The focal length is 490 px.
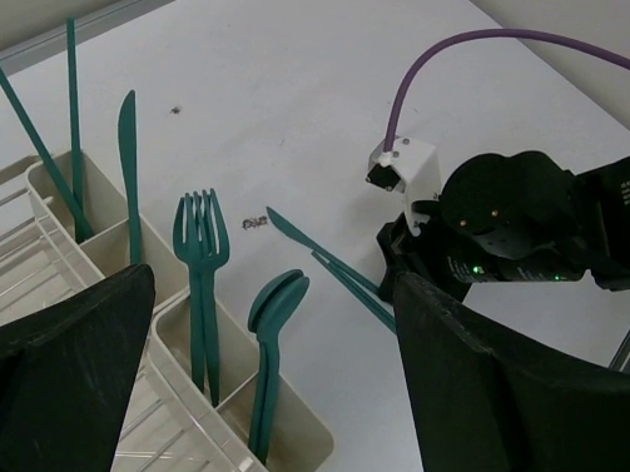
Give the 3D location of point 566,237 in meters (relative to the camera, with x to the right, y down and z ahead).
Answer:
(0.158, 0.001, 0.316)

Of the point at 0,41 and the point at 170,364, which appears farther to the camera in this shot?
the point at 0,41

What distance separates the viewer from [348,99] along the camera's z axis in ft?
2.11

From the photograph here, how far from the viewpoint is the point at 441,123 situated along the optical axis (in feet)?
2.19

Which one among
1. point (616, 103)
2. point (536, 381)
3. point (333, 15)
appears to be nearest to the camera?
point (536, 381)

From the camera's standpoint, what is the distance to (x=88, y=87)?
551 mm

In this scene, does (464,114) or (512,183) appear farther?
(464,114)

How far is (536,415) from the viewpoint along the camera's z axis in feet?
0.21

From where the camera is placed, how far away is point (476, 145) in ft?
2.18

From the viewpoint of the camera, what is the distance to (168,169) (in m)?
0.53

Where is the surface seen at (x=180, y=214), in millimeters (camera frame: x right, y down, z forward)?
(-74, -12, 268)

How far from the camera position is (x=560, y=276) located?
13.85 inches

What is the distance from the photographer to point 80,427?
0.10m

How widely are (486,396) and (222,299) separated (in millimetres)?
426

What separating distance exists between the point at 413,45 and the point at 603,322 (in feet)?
1.46

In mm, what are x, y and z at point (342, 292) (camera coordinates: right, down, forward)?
(29, 59, 524)

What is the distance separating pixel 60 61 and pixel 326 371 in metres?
0.46

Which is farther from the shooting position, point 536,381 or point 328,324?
point 328,324

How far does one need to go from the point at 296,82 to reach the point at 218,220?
0.41 meters

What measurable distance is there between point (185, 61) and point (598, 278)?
0.51 metres

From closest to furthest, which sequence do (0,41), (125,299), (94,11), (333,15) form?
(125,299) < (0,41) < (94,11) < (333,15)

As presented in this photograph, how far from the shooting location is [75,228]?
0.35 metres
